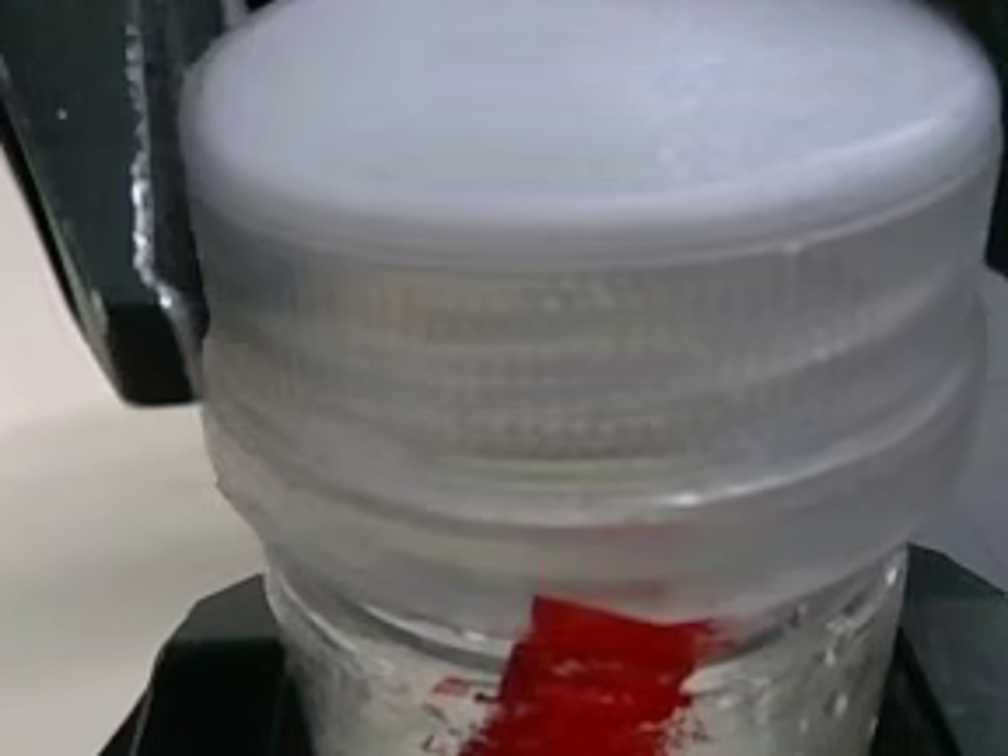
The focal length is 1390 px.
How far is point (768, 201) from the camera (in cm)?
5.1
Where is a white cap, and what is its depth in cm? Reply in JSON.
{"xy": [593, 246], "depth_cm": 5.1}
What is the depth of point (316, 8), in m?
0.064
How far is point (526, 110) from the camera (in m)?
0.056
